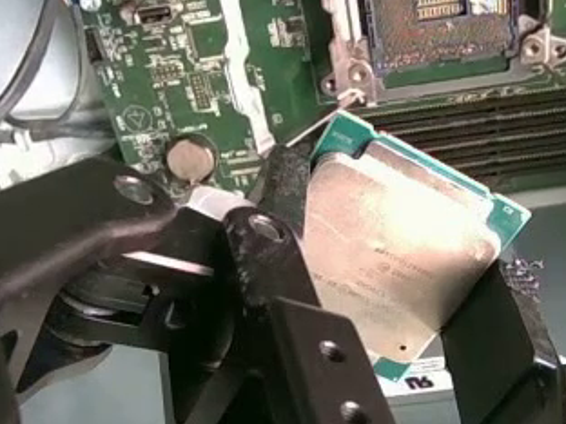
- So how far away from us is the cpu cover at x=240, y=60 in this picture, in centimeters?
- Roughly 27.5 cm from the viewpoint.
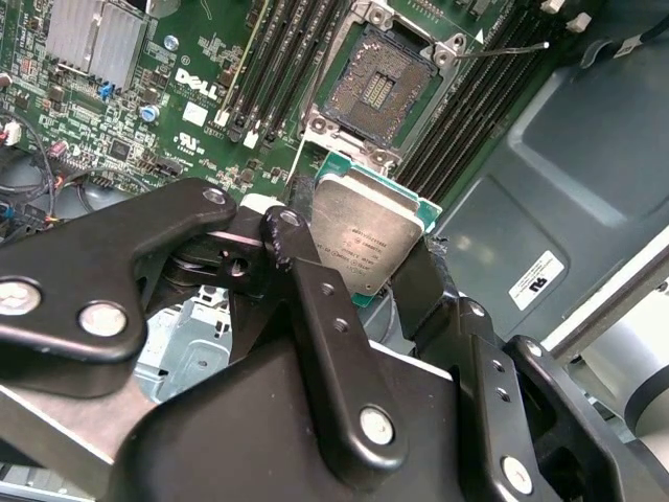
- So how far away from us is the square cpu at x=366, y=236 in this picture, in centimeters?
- Roughly 14.9 cm from the viewpoint.
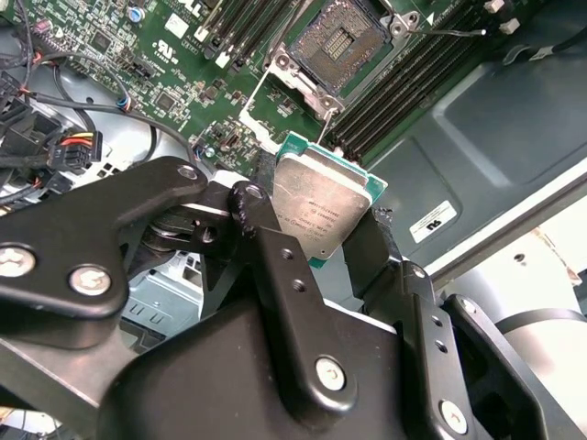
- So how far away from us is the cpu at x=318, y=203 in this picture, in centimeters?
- Roughly 14.2 cm from the viewpoint.
